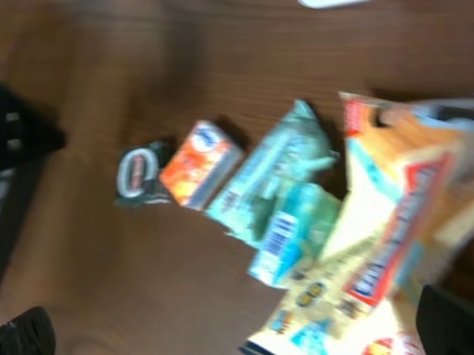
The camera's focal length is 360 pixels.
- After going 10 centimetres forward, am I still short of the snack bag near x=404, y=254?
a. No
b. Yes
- a.
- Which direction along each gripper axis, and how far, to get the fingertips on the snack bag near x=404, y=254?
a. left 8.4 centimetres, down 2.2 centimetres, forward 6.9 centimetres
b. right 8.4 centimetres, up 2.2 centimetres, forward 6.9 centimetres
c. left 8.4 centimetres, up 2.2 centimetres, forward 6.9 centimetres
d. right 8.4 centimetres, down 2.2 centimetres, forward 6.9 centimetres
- d.
